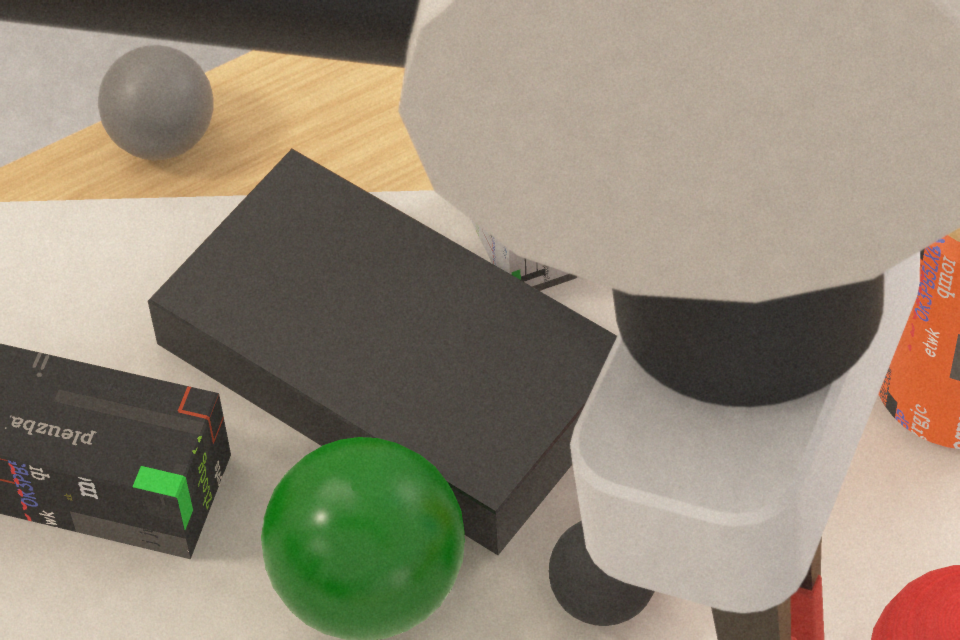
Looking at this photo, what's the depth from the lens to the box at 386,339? 0.969 meters.
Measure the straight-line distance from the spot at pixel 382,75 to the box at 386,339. 0.146 meters.
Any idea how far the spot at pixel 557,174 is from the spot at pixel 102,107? 0.559 meters.
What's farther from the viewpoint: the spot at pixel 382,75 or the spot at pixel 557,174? The spot at pixel 382,75.
